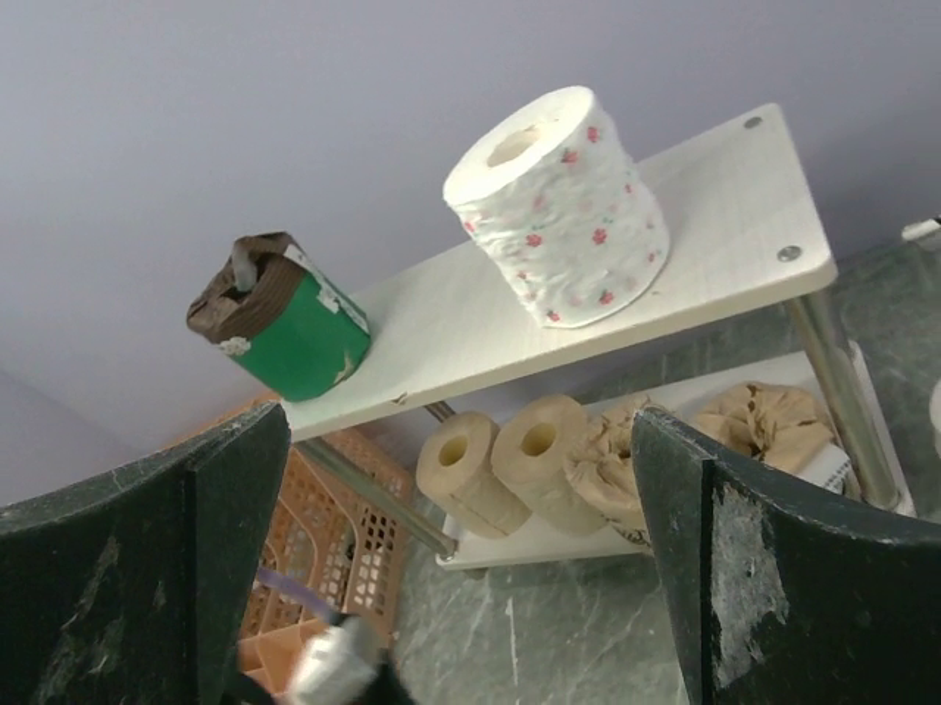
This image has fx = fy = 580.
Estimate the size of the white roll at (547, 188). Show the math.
Actual size ≈ 14.9 cm
Endpoints: (502, 122), (627, 305)
Size in the image = sqrt((627 - 502)^2 + (305 - 122)^2) = 222 px
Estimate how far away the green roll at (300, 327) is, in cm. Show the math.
Actual size ≈ 14.7 cm
Endpoints: (222, 268), (355, 368)
Size in the image = sqrt((355 - 222)^2 + (368 - 268)^2) = 166 px
Depth = focal length * actual size / size in the image = 580 * 14.7 / 166 = 51.4 cm
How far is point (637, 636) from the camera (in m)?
0.580
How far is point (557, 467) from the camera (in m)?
0.557
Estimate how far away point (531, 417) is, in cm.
62.3
